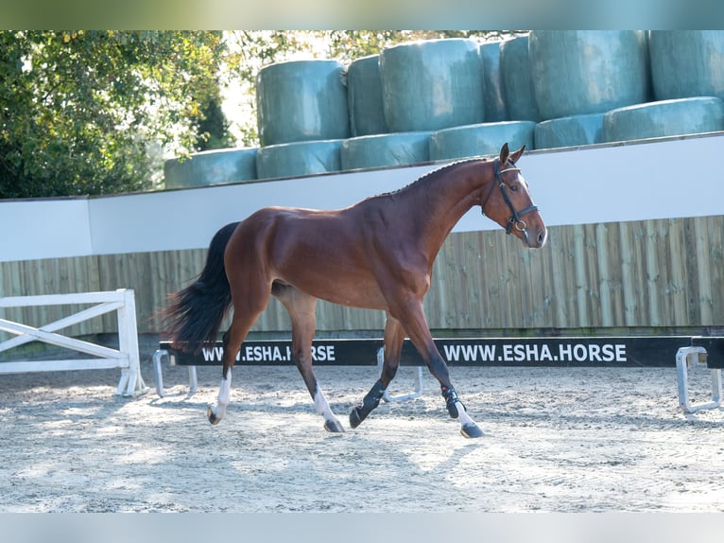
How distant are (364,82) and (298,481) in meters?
13.5

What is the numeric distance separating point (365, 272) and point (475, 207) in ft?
21.7

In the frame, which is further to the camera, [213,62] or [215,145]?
[215,145]

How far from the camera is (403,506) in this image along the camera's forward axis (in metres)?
8.18

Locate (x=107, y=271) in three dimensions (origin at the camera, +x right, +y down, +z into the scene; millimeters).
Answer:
(-3106, 6, 23375)

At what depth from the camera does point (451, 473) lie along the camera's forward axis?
9.48 metres

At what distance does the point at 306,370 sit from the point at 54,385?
22.1 ft

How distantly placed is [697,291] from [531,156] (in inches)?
94.1

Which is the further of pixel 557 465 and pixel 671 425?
pixel 671 425

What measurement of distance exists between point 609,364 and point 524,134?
7.54 metres

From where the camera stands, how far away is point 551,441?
10867mm

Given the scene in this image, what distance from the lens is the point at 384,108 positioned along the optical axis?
853 inches

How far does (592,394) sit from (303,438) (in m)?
3.13

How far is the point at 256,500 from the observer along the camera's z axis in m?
8.64

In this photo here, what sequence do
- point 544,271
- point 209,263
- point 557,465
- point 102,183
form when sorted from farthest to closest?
point 102,183 > point 544,271 > point 209,263 > point 557,465

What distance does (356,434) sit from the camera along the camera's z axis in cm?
1198

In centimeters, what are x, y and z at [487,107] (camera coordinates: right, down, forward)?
(143, -187, 2187)

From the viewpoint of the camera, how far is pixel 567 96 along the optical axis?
63.6 feet

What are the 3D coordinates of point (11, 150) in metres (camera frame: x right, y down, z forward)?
(-4.50, -1.55, 24.66)

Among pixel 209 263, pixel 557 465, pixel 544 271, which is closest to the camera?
pixel 557 465

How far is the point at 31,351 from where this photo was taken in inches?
890

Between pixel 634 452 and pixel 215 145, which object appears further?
pixel 215 145

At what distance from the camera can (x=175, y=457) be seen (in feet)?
35.9
